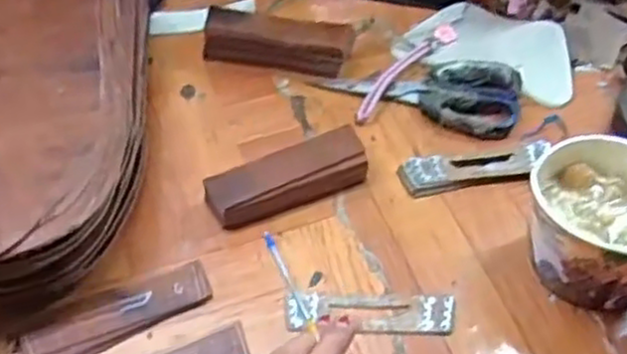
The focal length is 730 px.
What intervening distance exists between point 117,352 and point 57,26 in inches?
10.82

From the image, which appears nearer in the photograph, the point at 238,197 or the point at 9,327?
the point at 9,327

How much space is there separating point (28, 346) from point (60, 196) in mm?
97

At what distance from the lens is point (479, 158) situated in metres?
0.57

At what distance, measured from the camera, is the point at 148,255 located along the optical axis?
520 millimetres

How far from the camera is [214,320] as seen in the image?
48.3 cm

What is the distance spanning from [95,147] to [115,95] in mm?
61

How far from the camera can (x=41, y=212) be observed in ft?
1.51

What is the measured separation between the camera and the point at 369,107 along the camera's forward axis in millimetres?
620

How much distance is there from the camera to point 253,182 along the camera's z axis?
1.795 feet

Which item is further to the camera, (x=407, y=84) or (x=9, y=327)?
(x=407, y=84)

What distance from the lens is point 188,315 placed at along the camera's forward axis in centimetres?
48.9

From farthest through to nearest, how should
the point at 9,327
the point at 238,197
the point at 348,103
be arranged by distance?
the point at 348,103
the point at 238,197
the point at 9,327

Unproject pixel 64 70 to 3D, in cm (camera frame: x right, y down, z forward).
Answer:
(-18.8, -8.0, 55.5)

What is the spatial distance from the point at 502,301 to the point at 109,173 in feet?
0.91

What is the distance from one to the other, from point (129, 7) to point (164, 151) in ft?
0.43

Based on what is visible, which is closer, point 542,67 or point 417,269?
point 417,269

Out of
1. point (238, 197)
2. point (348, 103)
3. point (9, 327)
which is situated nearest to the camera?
point (9, 327)

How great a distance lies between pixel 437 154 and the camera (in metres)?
0.58

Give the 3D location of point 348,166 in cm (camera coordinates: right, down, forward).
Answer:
(2.6, -0.8, 55.2)

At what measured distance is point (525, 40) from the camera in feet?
2.20

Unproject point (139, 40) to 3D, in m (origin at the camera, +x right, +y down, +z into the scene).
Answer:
(-0.144, -0.114, 0.613)
